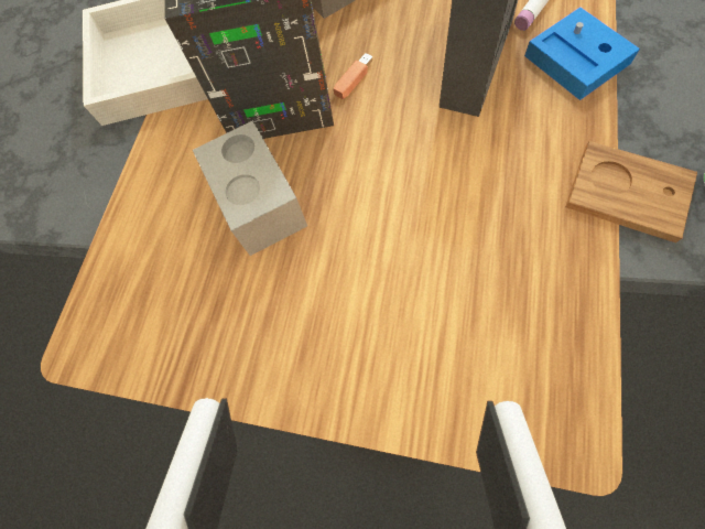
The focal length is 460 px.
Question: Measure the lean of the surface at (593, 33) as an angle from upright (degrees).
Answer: 90

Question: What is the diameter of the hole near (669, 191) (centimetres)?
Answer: 0.9

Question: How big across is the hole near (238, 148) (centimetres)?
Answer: 2.6

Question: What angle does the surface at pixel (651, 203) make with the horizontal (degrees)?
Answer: 0

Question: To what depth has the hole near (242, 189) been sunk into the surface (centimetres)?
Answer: 0.4

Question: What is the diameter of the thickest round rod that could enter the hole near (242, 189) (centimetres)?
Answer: 2.6

